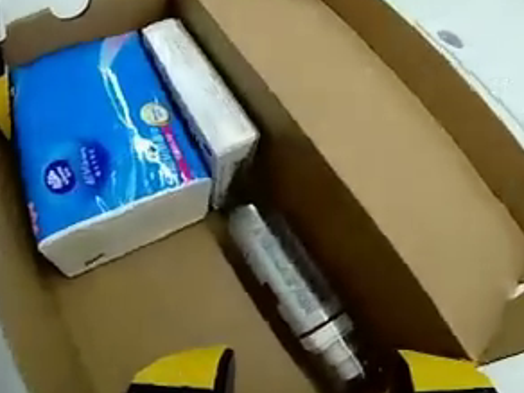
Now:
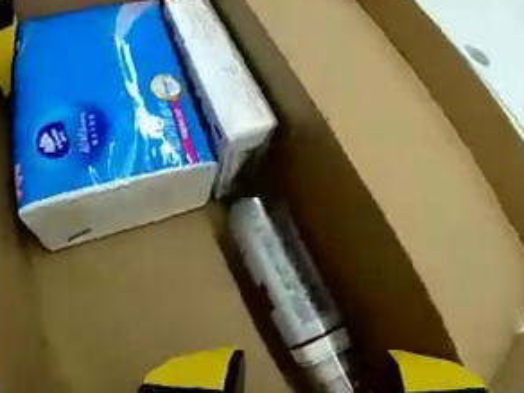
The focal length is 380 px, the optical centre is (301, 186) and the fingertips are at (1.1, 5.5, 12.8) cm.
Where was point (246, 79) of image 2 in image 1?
[227, 98]
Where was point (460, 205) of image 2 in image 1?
[442, 186]
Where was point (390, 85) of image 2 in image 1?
[362, 82]
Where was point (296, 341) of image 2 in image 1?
[303, 330]
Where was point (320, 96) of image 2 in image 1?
[294, 106]
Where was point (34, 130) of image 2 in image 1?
[41, 169]
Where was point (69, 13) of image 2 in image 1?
[55, 54]
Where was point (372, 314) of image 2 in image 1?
[369, 298]
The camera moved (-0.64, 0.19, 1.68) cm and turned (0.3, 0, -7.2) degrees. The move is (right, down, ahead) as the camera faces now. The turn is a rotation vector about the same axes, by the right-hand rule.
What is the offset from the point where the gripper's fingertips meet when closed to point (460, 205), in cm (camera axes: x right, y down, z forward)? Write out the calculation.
Same point in image 1: (442, 186)
Lens distortion: too large to triangulate
Estimated depth: about 20.0 cm
Right of the camera: about 8.9 cm
Down from the camera: about 1.1 cm
Offset = (right, down, depth) - fingertips = (8.9, 1.1, 20.0) - (1.1, 5.5, 12.8) = (7.8, -4.4, 7.2) cm
Between the fingers? no
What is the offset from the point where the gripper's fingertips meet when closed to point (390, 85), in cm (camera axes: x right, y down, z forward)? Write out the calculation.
Same point in image 1: (362, 82)
Lens distortion: small
With the camera's turn undone = (362, 82) rotated by (-0.3, 0, 7.2) degrees = (374, 93)
Disparity in x = 374 - 390 = -16 px
Pixels from centre = 374 - 301 = 73 px
Depth = (focal length * move right - pixels from centre * move ahead) / disparity = (380 * (-0.64) - 73 * 1.68) / (-16) = (-243.2 - 122.64) / (-16) = -365.84 / (-16) = 22.9 cm
Right of the camera: about 5.6 cm
Down from the camera: about -6.4 cm
Offset = (right, down, depth) - fingertips = (5.6, -6.4, 22.9) - (1.1, 5.5, 12.8) = (4.5, -11.9, 10.1) cm
Between the fingers? no
